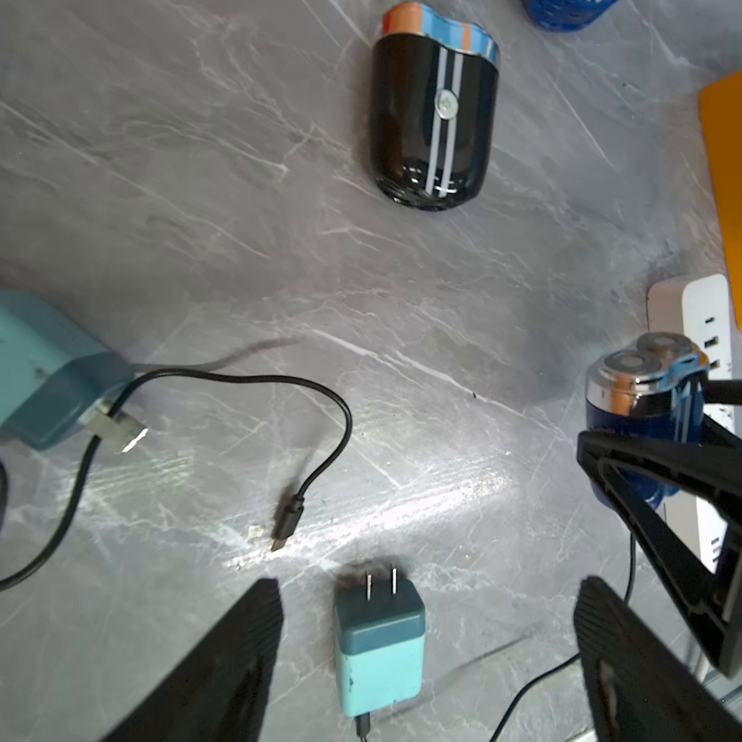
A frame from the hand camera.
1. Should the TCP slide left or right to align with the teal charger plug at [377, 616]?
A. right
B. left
B.
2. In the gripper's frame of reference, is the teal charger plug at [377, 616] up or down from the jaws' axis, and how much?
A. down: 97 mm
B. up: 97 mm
A.
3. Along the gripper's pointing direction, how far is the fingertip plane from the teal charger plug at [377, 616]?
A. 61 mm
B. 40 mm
A.
